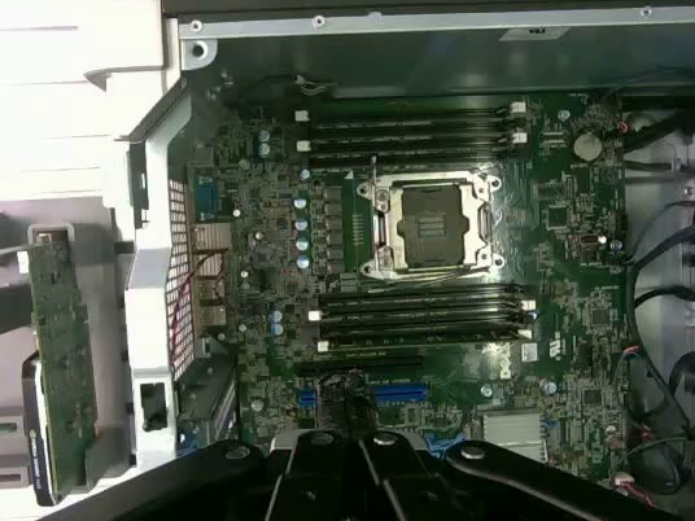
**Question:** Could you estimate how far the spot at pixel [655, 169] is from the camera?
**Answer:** 38.9 cm

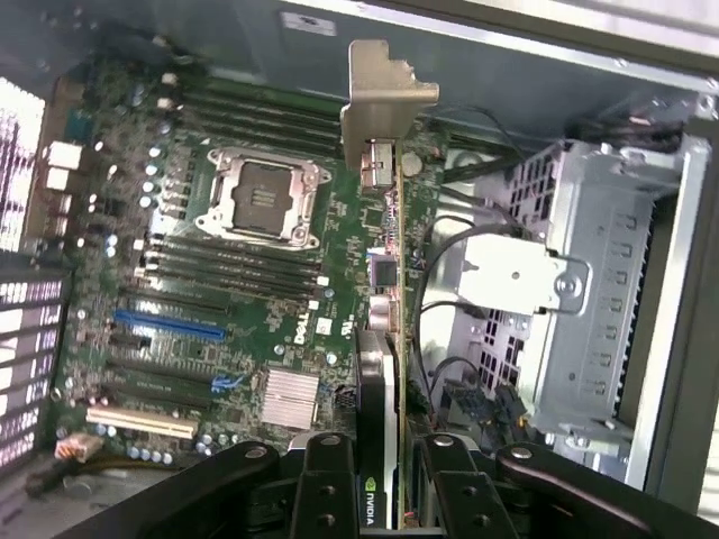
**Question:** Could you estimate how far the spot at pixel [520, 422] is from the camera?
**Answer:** 28.6 cm

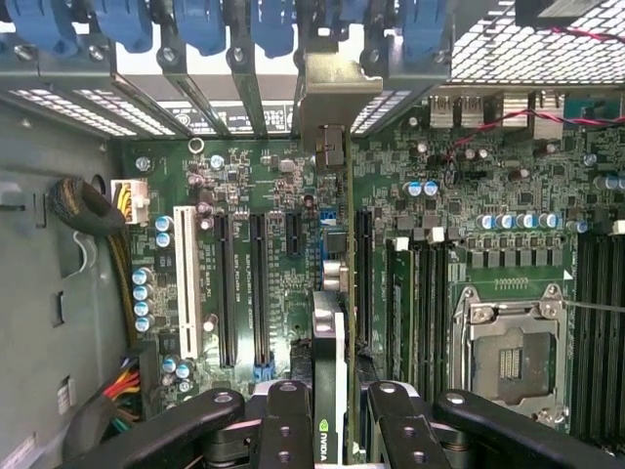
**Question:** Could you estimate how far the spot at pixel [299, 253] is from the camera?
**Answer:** 22.2 cm

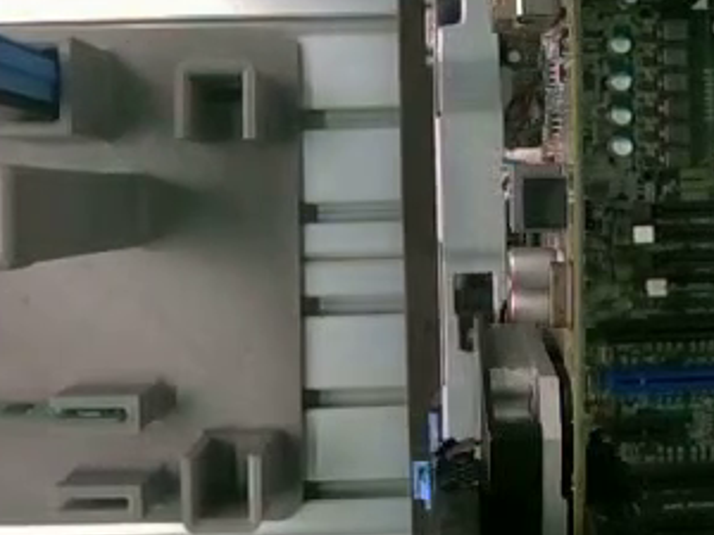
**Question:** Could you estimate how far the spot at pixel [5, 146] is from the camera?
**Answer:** 41.3 cm

